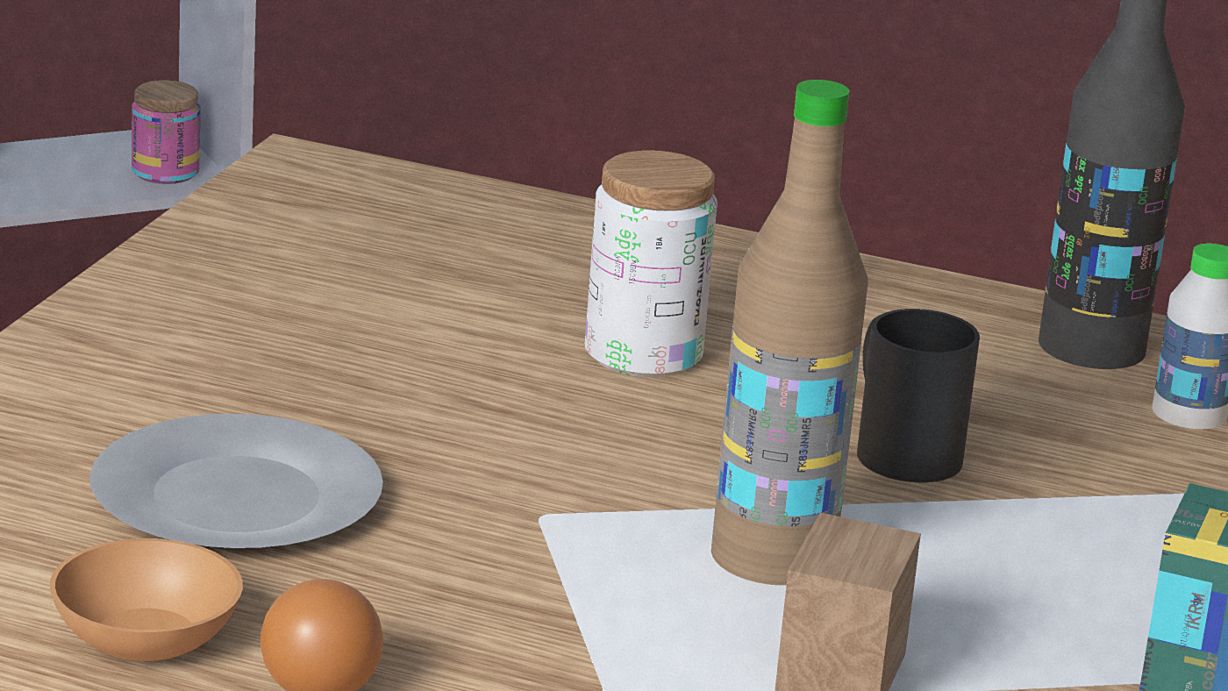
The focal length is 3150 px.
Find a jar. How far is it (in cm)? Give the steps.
Pixel: (651, 263)
Endpoints: (642, 377), (660, 151)
Apparent span = √((660 - 642)² + (377 - 151)²) = 227 px
True span ≈ 15.2 cm
Depth = focal length · true span / apparent span = 3150 · 15.2 / 227 = 210.9 cm
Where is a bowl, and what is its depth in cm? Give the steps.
Pixel: (146, 596)
Endpoints: (53, 599), (238, 599)
Apparent span = 238 - 53 = 185 px
True span ≈ 10.2 cm
Depth = focal length · true span / apparent span = 3150 · 10.2 / 185 = 173.7 cm
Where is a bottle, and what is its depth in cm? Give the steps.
Pixel: (792, 357)
Endpoints: (768, 584), (824, 79)
Apparent span = √((824 - 768)² + (584 - 79)²) = 508 px
True span ≈ 30.7 cm
Depth = focal length · true span / apparent span = 3150 · 30.7 / 508 = 190.4 cm
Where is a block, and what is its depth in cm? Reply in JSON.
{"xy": [847, 607], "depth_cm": 172.9}
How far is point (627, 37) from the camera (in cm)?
525.7
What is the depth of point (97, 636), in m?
1.715
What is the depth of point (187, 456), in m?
1.962
